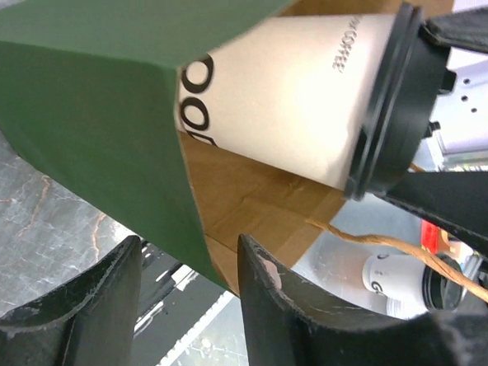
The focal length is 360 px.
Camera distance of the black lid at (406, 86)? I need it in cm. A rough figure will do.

around 13 cm

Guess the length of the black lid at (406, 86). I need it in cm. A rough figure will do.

around 6 cm

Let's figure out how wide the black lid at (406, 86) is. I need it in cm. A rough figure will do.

around 2 cm

